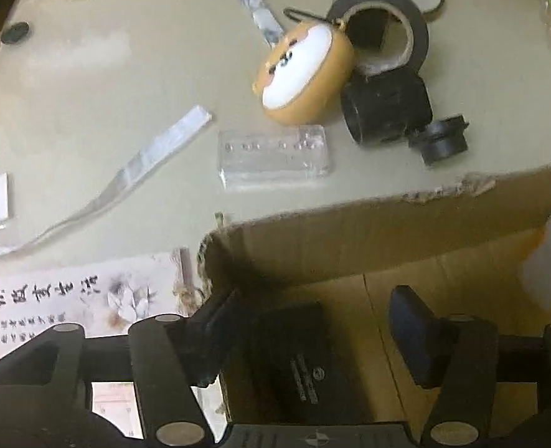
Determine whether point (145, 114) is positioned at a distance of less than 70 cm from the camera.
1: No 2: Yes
2
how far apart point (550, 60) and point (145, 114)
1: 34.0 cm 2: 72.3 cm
1
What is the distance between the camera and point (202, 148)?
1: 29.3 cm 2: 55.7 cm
1
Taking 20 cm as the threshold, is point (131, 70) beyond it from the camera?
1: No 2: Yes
2
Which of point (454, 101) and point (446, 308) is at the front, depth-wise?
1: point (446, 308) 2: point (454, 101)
1
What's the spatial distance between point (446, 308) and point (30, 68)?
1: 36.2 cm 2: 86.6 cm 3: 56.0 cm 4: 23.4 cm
1
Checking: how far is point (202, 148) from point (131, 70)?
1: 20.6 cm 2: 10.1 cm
2
